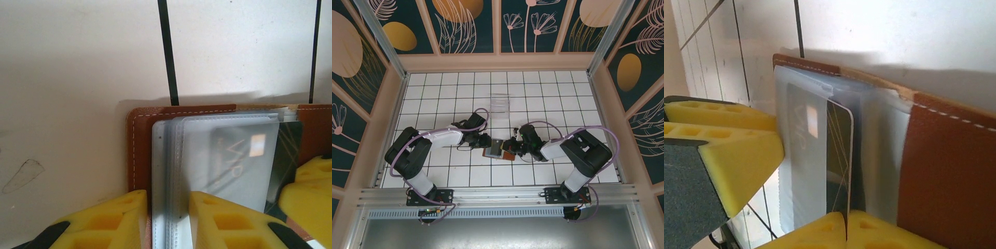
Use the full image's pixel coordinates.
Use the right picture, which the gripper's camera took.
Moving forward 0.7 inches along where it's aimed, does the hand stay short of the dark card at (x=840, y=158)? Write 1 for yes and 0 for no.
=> 0
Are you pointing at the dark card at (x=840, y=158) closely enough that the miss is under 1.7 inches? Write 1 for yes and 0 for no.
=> 1
